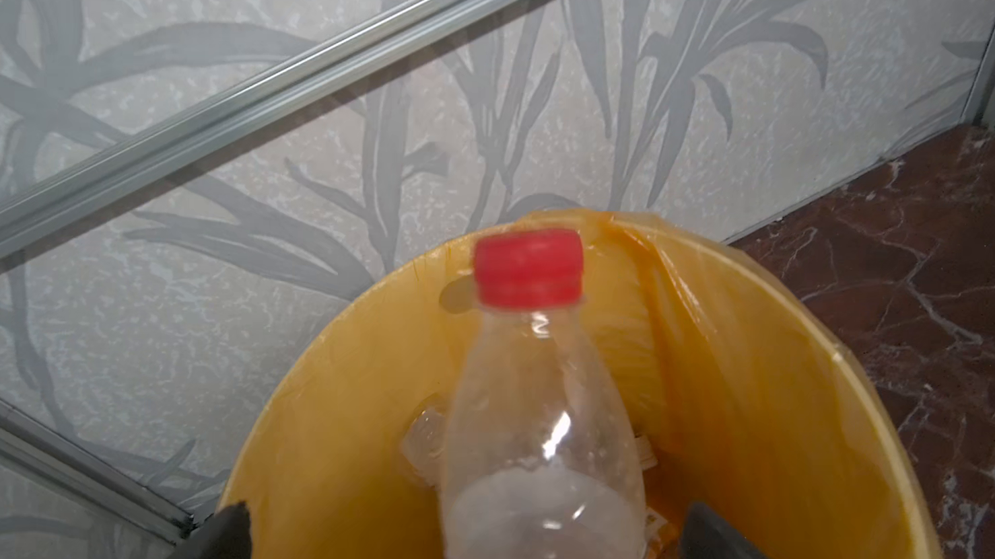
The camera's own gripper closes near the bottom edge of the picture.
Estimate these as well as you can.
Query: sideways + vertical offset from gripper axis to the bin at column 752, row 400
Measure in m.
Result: right by 0.140 m, down by 0.061 m
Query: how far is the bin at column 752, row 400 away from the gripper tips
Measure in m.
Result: 0.186 m
